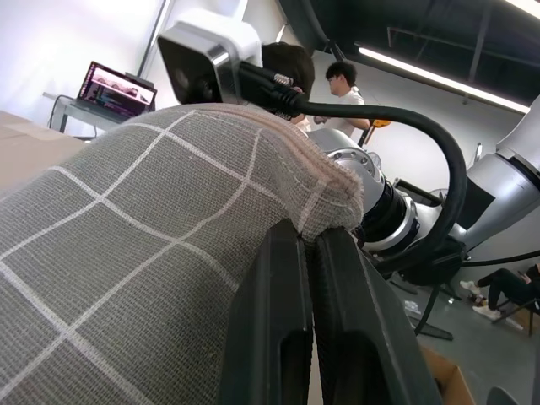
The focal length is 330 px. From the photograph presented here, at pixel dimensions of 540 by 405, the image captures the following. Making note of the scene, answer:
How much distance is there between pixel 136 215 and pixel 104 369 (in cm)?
4.8

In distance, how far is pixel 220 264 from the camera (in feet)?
0.308

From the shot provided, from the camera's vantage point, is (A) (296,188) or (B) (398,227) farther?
(B) (398,227)

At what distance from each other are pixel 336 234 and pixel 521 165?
0.269m

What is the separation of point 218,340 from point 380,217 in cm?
22.5

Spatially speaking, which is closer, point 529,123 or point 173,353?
point 173,353

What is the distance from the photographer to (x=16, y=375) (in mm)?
75

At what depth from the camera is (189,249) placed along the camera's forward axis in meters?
0.097

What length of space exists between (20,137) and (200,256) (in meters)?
0.472

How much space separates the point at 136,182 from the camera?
0.114 meters

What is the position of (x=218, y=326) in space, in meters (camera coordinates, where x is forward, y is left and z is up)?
(0.082, 0.013, -0.030)

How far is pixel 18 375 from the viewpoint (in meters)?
0.075

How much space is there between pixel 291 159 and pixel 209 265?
39mm

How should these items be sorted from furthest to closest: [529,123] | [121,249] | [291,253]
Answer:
[529,123], [121,249], [291,253]

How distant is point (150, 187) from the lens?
0.113 meters

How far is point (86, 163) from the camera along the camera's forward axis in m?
0.122

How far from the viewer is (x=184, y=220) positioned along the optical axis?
106 mm

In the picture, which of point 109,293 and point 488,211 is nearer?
point 109,293

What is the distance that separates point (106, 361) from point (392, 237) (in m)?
0.255

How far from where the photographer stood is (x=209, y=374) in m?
0.075

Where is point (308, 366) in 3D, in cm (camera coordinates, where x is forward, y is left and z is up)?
(6.2, -0.7, -3.1)

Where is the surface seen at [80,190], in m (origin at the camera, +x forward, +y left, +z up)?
(0.114, 0.065, 0.005)

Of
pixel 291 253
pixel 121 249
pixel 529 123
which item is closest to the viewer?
pixel 291 253
